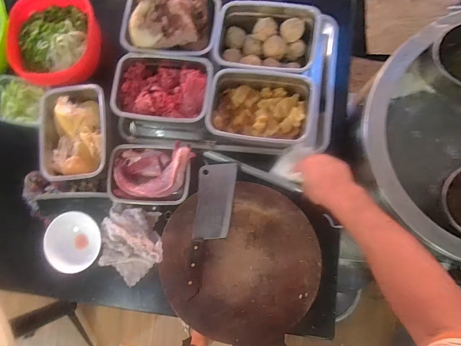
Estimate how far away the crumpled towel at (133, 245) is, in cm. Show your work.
Endpoints: (129, 206), (129, 287)
Real span ≈ 18.7 cm
Span in the image = 287 − 206 = 81 px
Focal length ≈ 290 px
Distance = focal length × real span ÷ span in the image = 290 × 18.7 ÷ 81 = 67.0 cm
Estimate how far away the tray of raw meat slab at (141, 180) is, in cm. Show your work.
Endpoints: (108, 177), (190, 177)
Real span ≈ 18.8 cm
Span in the image = 190 − 108 = 82 px
Distance = focal length × real span ÷ span in the image = 290 × 18.8 ÷ 82 = 66.5 cm
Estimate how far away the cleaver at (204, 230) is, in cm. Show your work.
Endpoints: (209, 164), (193, 297)
Real span ≈ 29.2 cm
Span in the image = √((209 − 193)² + (297 − 164)²) = 134 px
Distance = focal length × real span ÷ span in the image = 290 × 29.2 ÷ 134 = 63.2 cm
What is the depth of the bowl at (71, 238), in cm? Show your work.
Endpoints: (72, 210), (72, 274)
Real span ≈ 15.0 cm
Span in the image = 274 − 210 = 64 px
Distance = focal length × real span ÷ span in the image = 290 × 15.0 ÷ 64 = 68.0 cm
